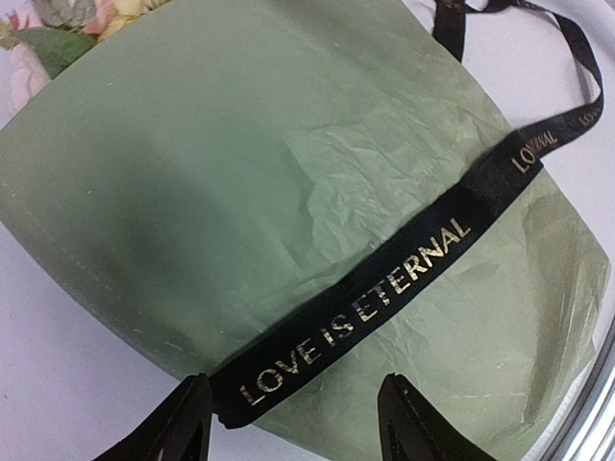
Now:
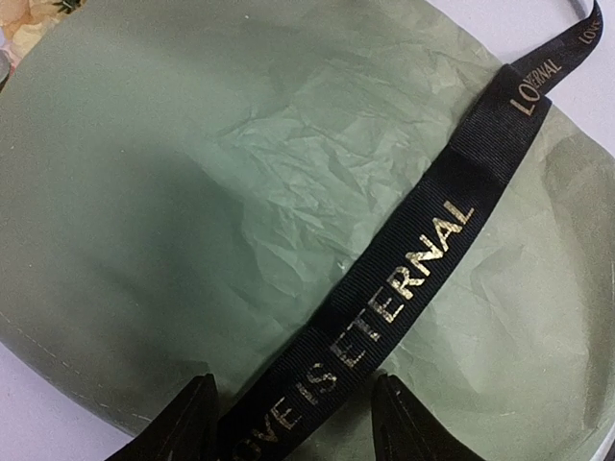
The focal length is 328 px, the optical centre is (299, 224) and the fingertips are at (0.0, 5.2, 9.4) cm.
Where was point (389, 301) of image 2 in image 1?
[401, 278]
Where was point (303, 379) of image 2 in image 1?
[327, 326]
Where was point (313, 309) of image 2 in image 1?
[345, 273]
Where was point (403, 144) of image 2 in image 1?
[429, 172]
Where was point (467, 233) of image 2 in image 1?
[462, 245]
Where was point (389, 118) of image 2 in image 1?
[423, 151]
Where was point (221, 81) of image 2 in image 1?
[313, 89]
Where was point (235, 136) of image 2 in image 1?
[319, 133]
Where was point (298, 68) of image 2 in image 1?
[368, 97]
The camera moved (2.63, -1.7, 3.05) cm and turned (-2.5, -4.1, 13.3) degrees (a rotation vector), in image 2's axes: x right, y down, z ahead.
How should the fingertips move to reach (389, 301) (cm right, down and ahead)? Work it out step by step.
Match in image 1: (401, 278)
Lens distortion: small
With the camera's turn undone = (401, 278) rotated by (2.5, 4.1, -13.3) degrees = (435, 237)
Shift in y = 237 - 301 = -64 px
Pixels from centre = 237 - 224 = 13 px
Depth = (focal length * move down - pixels from centre * move ahead) / shift = (328 * (-1.7) - 13 * 3.05) / (-64) = (-557.6 - 39.65) / (-64) = -597.25 / (-64) = 9.3 cm
Right of the camera ~ 2.7 cm
Down from the camera ~ 2.3 cm
Offset = (right, down, depth) - fingertips = (2.7, 2.3, 9.3) - (0.0, 5.2, 9.4) = (2.7, -2.9, -0.1) cm
If I closed now, would that point be between the fingertips? no
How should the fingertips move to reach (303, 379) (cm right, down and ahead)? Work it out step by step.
Match in image 1: (327, 326)
Lens distortion: too large to triangulate
Depth by eye ~ 8.7 cm
Right of the camera ~ 0.1 cm
Down from the camera ~ 4.5 cm
Offset = (right, down, depth) - fingertips = (0.1, 4.5, 8.7) - (0.0, 5.2, 9.4) = (0.1, -0.7, -0.7) cm
If I closed now, would that point be between the fingertips? yes
